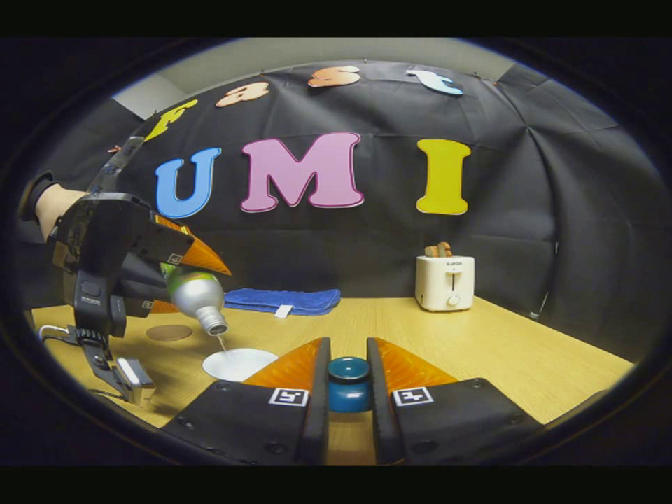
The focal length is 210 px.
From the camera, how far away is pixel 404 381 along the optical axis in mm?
76

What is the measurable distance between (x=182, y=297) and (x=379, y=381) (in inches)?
8.08

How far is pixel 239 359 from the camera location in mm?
188

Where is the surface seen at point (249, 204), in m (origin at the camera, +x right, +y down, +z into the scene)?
(-0.274, -0.177, 0.615)

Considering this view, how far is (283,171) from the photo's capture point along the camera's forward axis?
0.584 metres

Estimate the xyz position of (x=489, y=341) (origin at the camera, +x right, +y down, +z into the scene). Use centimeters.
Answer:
(26.0, 16.7, 25.1)

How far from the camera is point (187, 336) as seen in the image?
287 millimetres

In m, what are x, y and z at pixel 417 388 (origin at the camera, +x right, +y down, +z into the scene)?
(0.032, 0.062, 0.062)

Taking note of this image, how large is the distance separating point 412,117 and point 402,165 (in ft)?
0.747

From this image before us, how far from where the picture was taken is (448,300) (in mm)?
439

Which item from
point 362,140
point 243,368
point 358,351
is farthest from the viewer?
point 362,140

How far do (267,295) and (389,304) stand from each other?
0.369 m

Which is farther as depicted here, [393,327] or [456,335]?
[393,327]

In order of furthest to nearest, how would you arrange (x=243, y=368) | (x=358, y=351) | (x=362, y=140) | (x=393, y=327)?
(x=362, y=140), (x=393, y=327), (x=358, y=351), (x=243, y=368)

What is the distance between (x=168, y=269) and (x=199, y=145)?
2.315ft

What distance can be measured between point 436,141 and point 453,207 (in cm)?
25.4

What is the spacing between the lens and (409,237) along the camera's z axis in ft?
1.989

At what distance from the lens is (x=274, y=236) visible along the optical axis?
0.638 metres

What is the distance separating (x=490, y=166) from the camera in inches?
19.62

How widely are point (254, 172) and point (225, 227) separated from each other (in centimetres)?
22.9

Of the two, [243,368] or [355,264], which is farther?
[355,264]

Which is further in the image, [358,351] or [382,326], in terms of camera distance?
[382,326]

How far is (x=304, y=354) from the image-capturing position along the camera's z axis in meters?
0.114
